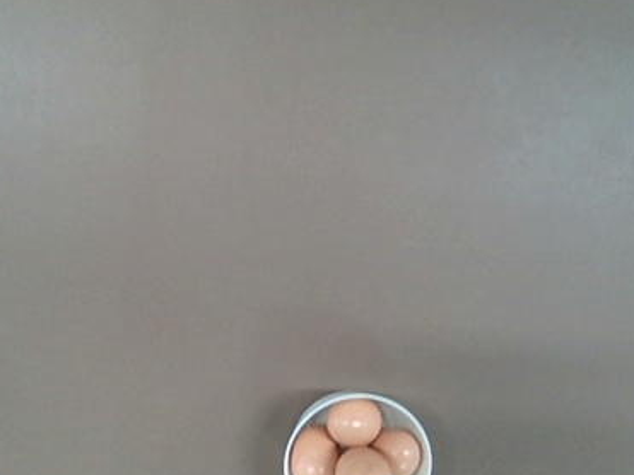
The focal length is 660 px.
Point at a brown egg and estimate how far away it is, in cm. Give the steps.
Location: (356, 421)
Opposite edges: (327, 422), (381, 422)
Size in pixels = 381 − 327 = 54 px
True size ≈ 4.4 cm
Depth = focal length × true size / size in pixels = 660 × 4.4 / 54 = 53.8 cm
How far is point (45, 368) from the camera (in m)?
0.556
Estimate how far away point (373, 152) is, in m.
0.542
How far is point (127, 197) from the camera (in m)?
0.541
